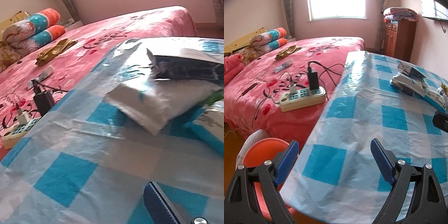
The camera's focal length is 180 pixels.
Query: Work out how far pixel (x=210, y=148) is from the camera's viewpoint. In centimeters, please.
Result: About 16.0 cm.
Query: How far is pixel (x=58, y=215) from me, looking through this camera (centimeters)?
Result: About 14.6 cm.
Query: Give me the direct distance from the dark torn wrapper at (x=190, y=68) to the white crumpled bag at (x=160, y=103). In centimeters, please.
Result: Straight line: 8.2 cm.
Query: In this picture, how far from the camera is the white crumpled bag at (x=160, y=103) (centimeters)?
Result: It's 17.0 cm away.
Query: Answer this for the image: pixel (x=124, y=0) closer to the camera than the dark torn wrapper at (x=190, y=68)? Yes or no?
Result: No
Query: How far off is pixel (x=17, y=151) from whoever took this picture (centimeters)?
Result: 22.7 cm.
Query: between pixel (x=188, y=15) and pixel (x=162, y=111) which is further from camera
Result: It's pixel (x=188, y=15).
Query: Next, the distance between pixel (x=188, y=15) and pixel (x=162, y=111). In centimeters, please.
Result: Roughly 153.5 cm in a straight line.
